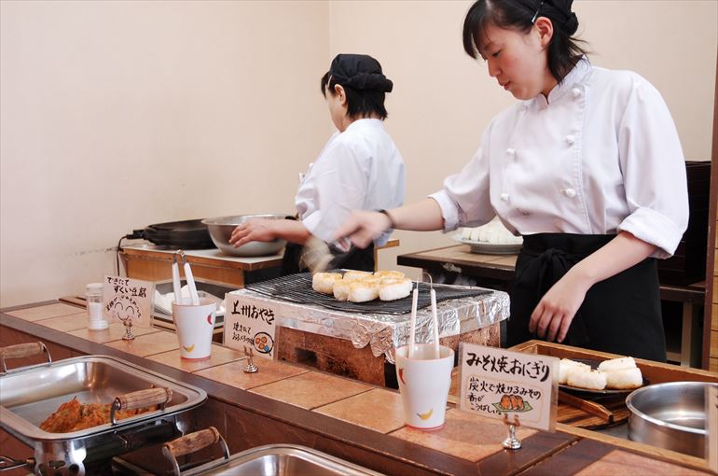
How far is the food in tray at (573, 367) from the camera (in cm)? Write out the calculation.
Opposite edges: (559, 383), (590, 365)
Physical size ≈ 7.1 cm
Size in pixels = sqrt((590 - 559)^2 + (383 - 365)^2) = 36 px
Focal length ≈ 700 px
Distance = focal length * physical size / size in pixels = 700 * 7.1 / 36 = 138.1 cm
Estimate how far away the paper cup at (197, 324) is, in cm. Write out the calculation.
Opposite edges: (199, 298), (199, 360)
Physical size ≈ 14.6 cm
Size in pixels = 360 - 298 = 62 px
Distance = focal length * physical size / size in pixels = 700 * 14.6 / 62 = 164.8 cm
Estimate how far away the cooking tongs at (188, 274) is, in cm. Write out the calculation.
Opposite edges: (180, 250), (186, 298)
Physical size ≈ 11.4 cm
Size in pixels = sqrt((186 - 180)^2 + (298 - 250)^2) = 48 px
Distance = focal length * physical size / size in pixels = 700 * 11.4 / 48 = 166.2 cm
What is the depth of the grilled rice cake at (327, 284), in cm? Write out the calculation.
Opposite edges: (312, 278), (342, 278)
Physical size ≈ 7.5 cm
Size in pixels = 342 - 312 = 30 px
Distance = focal length * physical size / size in pixels = 700 * 7.5 / 30 = 175.0 cm
